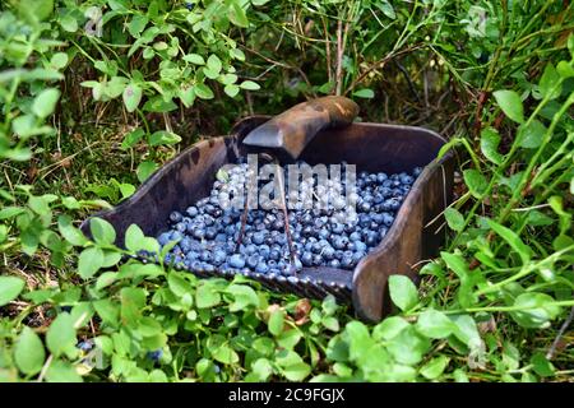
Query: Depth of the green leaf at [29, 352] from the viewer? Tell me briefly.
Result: The camera is 55.1 cm from the green leaf at [29, 352].
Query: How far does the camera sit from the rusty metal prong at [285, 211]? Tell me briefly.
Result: Approximately 65.9 cm.
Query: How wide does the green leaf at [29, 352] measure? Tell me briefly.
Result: Maybe 1.4 cm.
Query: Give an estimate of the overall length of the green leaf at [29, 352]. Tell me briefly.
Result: Looks like 2.3 cm.
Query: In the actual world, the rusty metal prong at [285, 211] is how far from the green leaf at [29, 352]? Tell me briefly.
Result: ~17.9 cm
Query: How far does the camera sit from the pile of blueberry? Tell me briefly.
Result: Around 71.3 cm.
